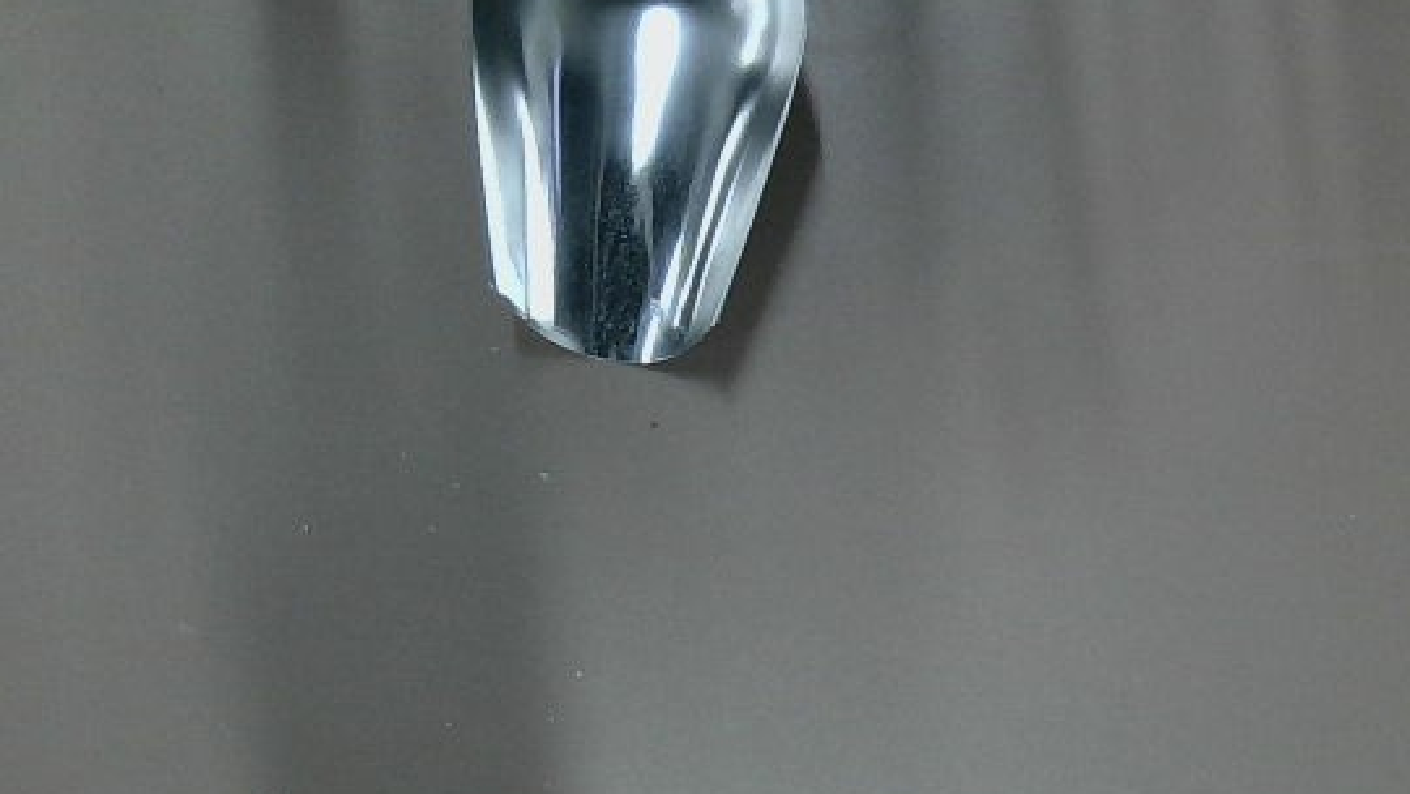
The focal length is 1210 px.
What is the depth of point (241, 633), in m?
0.374
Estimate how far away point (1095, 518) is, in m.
0.387
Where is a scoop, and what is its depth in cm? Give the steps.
Pixel: (641, 32)
Opposite edges: (479, 135), (779, 135)
Apparent size = 779 - 479 = 300 px
True size ≈ 8.9 cm
Depth = focal length * true size / apparent size = 1210 * 8.9 / 300 = 35.9 cm
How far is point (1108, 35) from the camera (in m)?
0.391
